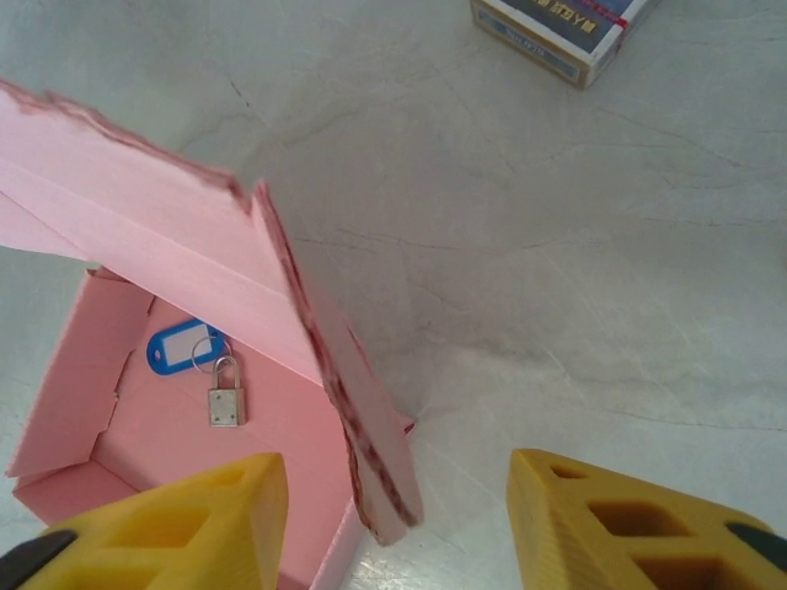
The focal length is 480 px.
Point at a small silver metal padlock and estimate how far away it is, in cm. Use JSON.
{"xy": [225, 402], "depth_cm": 22.7}
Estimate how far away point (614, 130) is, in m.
0.191
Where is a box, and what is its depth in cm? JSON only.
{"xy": [572, 37], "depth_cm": 17.9}
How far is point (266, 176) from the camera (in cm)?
23.4
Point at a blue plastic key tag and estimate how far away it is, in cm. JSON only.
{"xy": [192, 343], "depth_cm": 23.8}
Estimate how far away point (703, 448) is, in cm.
17.6
